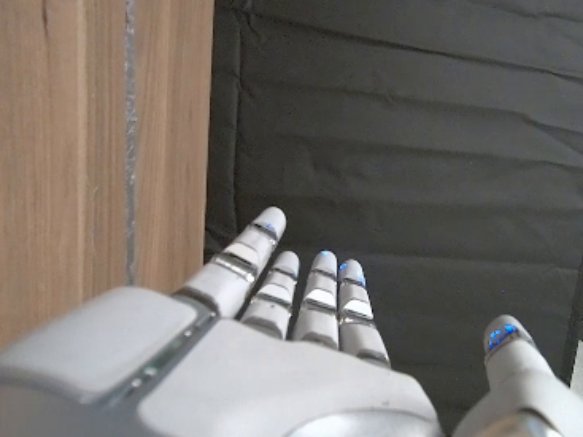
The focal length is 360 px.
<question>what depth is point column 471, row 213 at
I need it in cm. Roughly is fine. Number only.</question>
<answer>68</answer>
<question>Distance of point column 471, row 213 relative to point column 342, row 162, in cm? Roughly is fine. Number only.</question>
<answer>28</answer>
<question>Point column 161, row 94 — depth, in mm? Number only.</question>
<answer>561</answer>
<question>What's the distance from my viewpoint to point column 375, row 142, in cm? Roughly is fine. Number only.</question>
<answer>70</answer>
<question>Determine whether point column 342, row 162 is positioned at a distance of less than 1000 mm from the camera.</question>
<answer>Yes.</answer>
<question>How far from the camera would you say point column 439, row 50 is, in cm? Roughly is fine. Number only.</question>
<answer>68</answer>
